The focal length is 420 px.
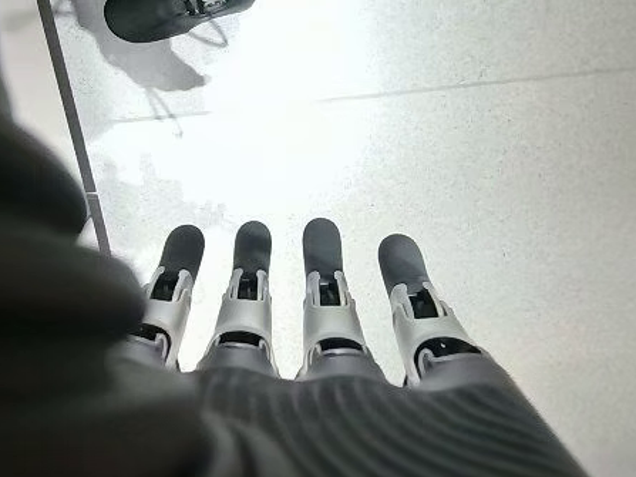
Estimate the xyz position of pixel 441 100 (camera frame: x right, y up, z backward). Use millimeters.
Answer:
(159, 181, -593)

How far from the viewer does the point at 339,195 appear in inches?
24.09

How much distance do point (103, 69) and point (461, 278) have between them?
589 millimetres

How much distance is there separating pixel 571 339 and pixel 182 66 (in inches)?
29.17

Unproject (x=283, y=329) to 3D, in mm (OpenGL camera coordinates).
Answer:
(-55, -145, -670)

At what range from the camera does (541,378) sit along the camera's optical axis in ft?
2.602

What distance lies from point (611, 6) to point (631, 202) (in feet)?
0.900

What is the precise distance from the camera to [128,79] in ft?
1.646

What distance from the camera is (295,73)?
54.4cm

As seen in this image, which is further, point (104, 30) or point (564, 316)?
point (564, 316)

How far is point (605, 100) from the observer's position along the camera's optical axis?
2.069 feet

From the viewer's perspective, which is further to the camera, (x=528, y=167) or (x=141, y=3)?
(x=528, y=167)

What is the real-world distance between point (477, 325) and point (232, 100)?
1.704 ft

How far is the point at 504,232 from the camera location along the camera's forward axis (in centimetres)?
67.9

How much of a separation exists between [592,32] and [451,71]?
0.592 feet

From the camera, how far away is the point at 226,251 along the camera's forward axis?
0.607 metres

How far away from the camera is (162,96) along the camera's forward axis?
0.518 m

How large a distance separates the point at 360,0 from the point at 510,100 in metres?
0.239

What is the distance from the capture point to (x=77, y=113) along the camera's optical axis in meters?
0.500

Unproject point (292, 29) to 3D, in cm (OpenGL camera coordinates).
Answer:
(-3.2, 25.8, -52.6)
